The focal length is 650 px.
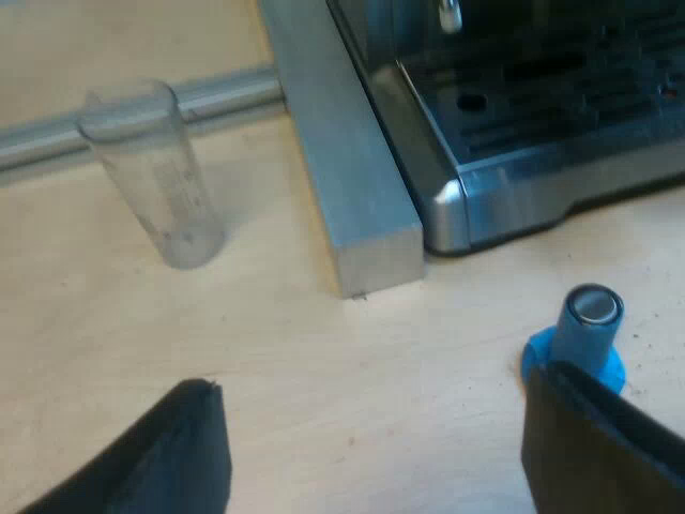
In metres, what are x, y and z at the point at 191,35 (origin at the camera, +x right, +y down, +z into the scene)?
(-0.144, -0.213, 0.586)

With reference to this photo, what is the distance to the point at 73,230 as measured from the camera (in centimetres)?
45.1

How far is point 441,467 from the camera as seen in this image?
32.2cm

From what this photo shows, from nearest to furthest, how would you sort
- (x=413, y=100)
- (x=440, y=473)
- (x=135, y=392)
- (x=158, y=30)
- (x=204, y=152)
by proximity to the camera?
(x=440, y=473) → (x=135, y=392) → (x=413, y=100) → (x=204, y=152) → (x=158, y=30)

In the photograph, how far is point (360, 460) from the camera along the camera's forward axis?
32.8cm

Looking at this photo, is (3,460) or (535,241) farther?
(535,241)

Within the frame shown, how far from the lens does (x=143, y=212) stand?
0.375 meters

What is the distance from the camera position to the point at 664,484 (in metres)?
0.070

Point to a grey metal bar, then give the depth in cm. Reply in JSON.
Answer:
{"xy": [348, 161], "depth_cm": 39.4}

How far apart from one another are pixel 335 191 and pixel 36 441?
8.43 inches

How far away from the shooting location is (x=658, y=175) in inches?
15.40

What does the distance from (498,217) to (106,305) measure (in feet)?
0.806

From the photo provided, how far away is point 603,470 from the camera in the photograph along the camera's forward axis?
0.083 metres

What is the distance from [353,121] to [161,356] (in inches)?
7.38

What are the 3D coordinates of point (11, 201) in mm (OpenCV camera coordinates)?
(-247, -52, 476)

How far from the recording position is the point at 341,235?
0.359 metres

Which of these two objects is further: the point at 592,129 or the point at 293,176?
the point at 293,176

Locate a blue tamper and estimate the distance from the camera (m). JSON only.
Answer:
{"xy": [583, 336], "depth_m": 0.290}

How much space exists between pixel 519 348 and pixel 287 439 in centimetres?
13.5

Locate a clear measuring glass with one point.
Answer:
[155,177]
